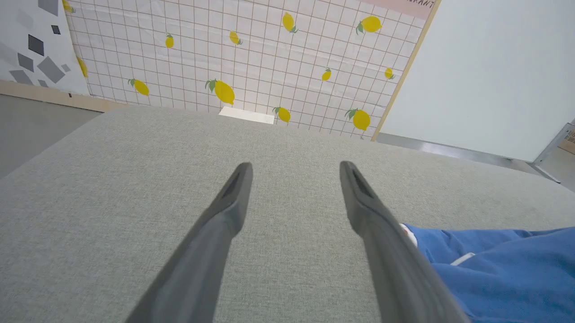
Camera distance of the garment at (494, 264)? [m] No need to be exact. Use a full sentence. Measured from the camera, the garment at (494, 264) is 0.19 m away.
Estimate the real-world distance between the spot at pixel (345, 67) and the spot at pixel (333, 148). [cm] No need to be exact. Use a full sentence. The distance separating the spot at pixel (345, 67) and the spot at pixel (333, 148) is roughly 56 cm.
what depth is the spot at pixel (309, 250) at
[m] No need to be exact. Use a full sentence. From the viewpoint of this photo, the spot at pixel (309, 250) is 0.22 m away.
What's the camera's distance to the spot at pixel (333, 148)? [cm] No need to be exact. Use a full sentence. The z-distance from the camera to the spot at pixel (333, 148) is 40 cm.
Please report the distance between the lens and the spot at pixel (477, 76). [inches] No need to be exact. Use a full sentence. Measured from the camera, the spot at pixel (477, 76) is 40 in away.
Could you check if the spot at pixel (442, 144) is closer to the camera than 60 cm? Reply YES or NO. NO
